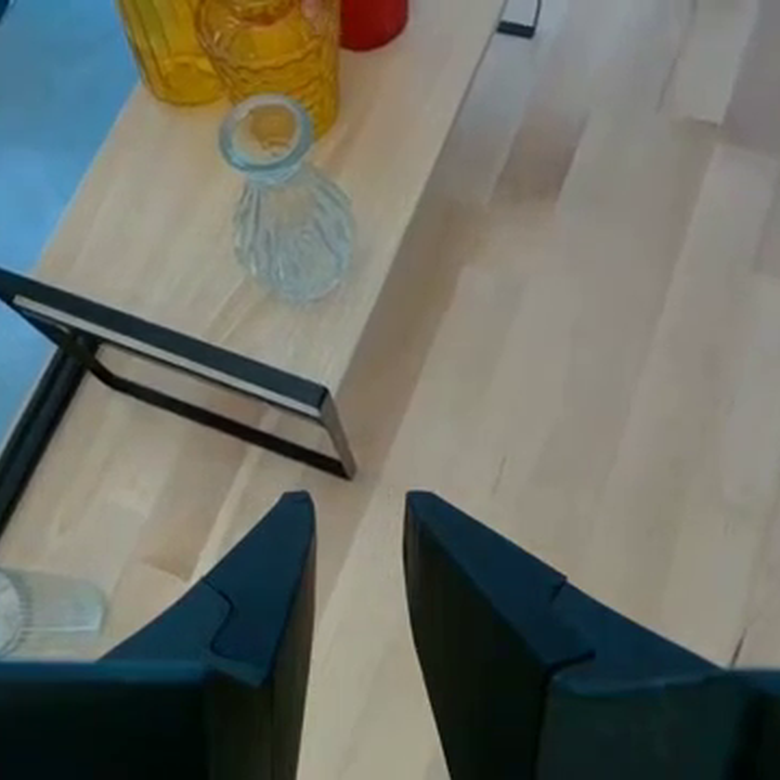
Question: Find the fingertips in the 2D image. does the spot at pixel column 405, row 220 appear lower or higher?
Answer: higher

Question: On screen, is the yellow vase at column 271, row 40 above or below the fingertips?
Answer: above

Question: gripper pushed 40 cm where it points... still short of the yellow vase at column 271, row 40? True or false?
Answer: false

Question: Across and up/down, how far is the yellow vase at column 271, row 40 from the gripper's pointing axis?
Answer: 2.0 cm to the left, 10.3 cm up

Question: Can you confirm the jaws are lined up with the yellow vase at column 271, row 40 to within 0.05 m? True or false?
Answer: false

